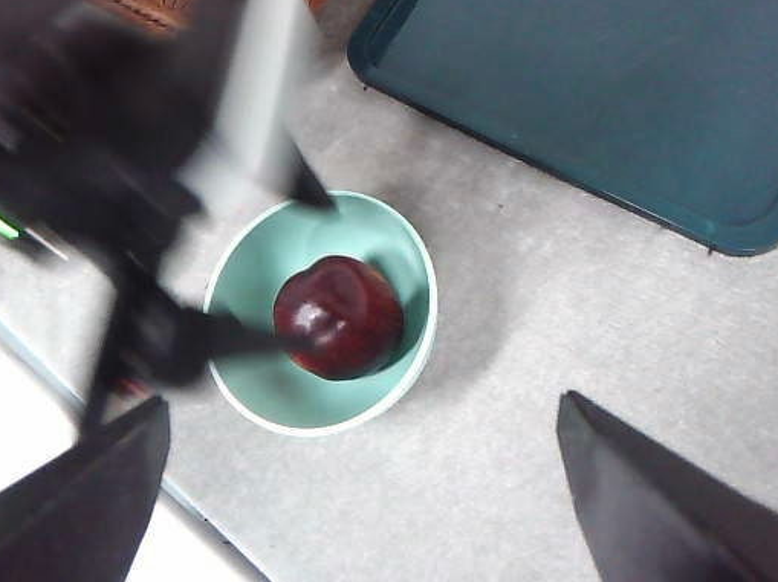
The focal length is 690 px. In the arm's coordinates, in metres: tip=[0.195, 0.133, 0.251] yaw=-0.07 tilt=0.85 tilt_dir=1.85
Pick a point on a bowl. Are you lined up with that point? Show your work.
Bowl: at (248, 391)
Going straight down, the gripper lands at: (537, 502)
Error right in the picture ≈ -0.129 m
Error up in the picture ≈ 0.049 m
Picture right, in the arm's axes = (cos(yaw), sin(yaw)) = (cos(-0.07), sin(-0.07)) = (0.998, -0.070)
Picture up, in the arm's axes = (-sin(yaw), cos(yaw)) = (0.070, 0.998)
Move = error right × picture right + error up × picture up = -0.129 × (0.998, -0.070) + 0.049 × (0.070, 0.998) = (-0.125, 0.058) m
New position = tip + move = (0.195, 0.133) + (-0.125, 0.058) = (0.070, 0.191) m
Distance to move = √((-0.125)² + 0.058²) = 0.138 m
Lined up (within 0.02 m)? 0.138 ≥ 0.02, so no
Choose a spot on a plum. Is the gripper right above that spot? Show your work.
Plum: at (338, 318)
Going straight down, the gripper lands at: (537, 502)
Error right in the picture ≈ -0.074 m
Error up in the picture ≈ 0.076 m
Picture right, in the arm's axes = (cos(yaw), sin(yaw)) = (cos(-0.07), sin(-0.07)) = (0.998, -0.070)
Picture up, in the arm's axes = (-sin(yaw), cos(yaw)) = (0.070, 0.998)
Move = error right × picture right + error up × picture up = -0.074 × (0.998, -0.070) + 0.076 × (0.070, 0.998) = (-0.069, 0.081) m
New position = tip + move = (0.195, 0.133) + (-0.069, 0.081) = (0.126, 0.214) m
Distance to move = √((-0.069)² + 0.081²) = 0.106 m
Lined up (within 0.02 m)? 0.106 ≥ 0.02, so no
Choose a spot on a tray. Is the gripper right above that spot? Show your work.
Tray: at (627, 55)
Going straight down, the gripper lands at: (537, 502)
Error right in the picture ≈ 0.070 m
Error up in the picture ≈ 0.225 m
Picture right, in the arm's axes = (cos(yaw), sin(yaw)) = (cos(-0.07), sin(-0.07)) = (0.998, -0.070)
Picture up, in the arm's axes = (-sin(yaw), cos(yaw)) = (0.070, 0.998)
Move = error right × picture right + error up × picture up = 0.070 × (0.998, -0.070) + 0.225 × (0.070, 0.998) = (0.086, 0.220) m
New position = tip + move = (0.195, 0.133) + (0.086, 0.220) = (0.281, 0.353) m
Distance to move = √(0.086² + 0.220²) = 0.236 m
Lined up (within 0.02 m)? 0.236 ≥ 0.02, so no
